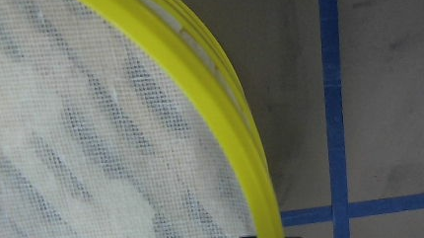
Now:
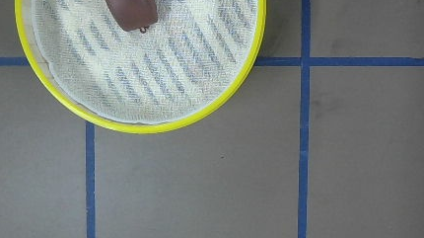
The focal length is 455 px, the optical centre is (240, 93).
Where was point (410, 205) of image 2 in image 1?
out of view
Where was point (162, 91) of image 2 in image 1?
out of view
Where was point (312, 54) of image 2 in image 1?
[351, 198]
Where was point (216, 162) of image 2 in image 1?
out of view
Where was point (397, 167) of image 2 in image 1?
out of view
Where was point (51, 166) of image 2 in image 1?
out of view
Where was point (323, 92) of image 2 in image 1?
out of view
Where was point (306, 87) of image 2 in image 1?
out of view
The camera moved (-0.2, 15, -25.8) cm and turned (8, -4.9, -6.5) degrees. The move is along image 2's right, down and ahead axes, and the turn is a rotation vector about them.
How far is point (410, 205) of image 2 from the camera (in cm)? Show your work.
In image 1: out of view, so can't triangulate
Depth ≈ 51.9 cm
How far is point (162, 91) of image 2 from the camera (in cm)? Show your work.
In image 1: out of view, so can't triangulate
Depth ≈ 43.0 cm
